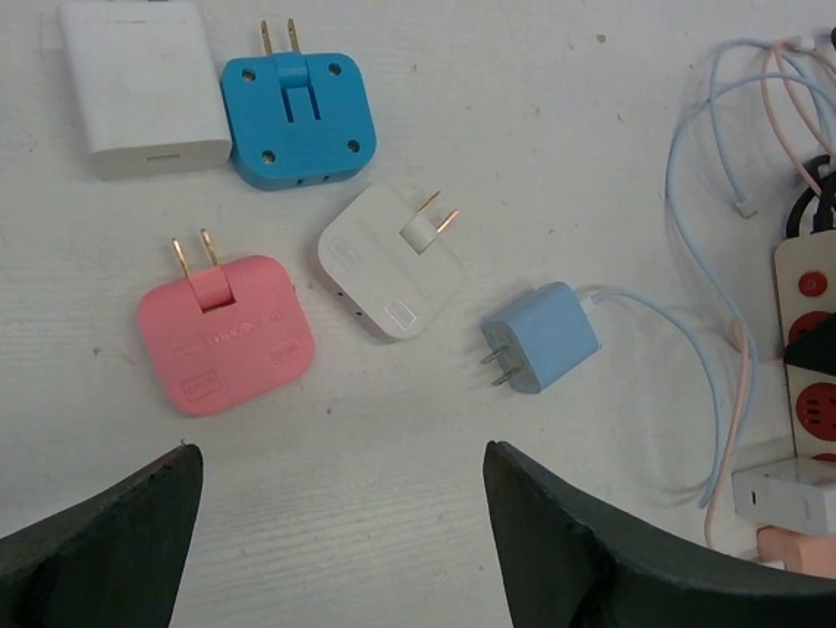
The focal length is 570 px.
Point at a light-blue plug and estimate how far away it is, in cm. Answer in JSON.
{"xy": [540, 336], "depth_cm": 27.7}
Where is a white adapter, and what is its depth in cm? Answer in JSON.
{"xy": [150, 99], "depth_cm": 21.4}
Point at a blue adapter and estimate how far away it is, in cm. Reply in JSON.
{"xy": [302, 131], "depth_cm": 25.1}
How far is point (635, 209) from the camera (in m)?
0.34
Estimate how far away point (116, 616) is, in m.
0.10
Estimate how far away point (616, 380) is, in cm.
32.6
